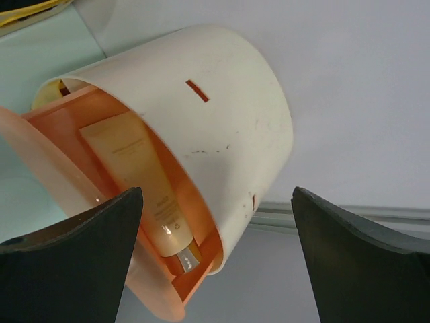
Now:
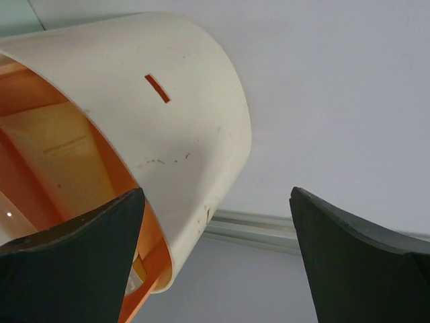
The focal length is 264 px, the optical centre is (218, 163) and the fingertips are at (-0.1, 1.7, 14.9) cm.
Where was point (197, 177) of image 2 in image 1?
[239, 165]
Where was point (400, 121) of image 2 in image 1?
out of view
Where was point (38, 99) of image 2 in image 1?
[107, 111]
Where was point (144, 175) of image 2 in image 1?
[191, 164]
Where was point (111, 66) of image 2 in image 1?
[158, 77]
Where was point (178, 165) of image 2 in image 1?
[221, 154]
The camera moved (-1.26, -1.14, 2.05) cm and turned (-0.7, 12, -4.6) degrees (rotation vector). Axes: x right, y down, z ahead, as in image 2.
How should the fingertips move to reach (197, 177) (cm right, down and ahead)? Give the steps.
In image 1: (239, 165)
Lens distortion: small
Without the rotation = (239, 165) rotated by (0.7, -12, 4.6) degrees = (183, 161)
Disparity in y = 161 - 177 = -16 px
Pixels from centre = 161 - 163 = -2 px
Depth = (focal length * move down - pixels from centre * move ahead) / disparity = (264 * (-1.14) - (-2) * 2.05) / (-16) = (-300.96 - (-4.1)) / (-16) = -296.86 / (-16) = 18.6 cm
Right of the camera = (x - centre x) * depth / focal length = (197 - 218) * 18.6 / 264 = -1.5 cm
Down from the camera = (y - centre y) * depth / focal length = (177 - 163) * 18.6 / 264 = 1.0 cm
From the fingertips = (right, down, depth) - fingertips = (-1.5, 1.0, 18.6) - (-0.1, 1.7, 14.9) = (-1.4, -0.7, 3.7) cm
Between the fingers? no
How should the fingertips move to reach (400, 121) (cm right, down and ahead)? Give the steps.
In image 1: out of view, so can't triangulate
Estimated depth ~ 21.2 cm
Right of the camera ~ 14.9 cm
Down from the camera ~ -3.4 cm
From the fingertips = (right, down, depth) - fingertips = (14.9, -3.4, 21.2) - (-0.1, 1.7, 14.9) = (15.0, -5.1, 6.3) cm
Between the fingers? no
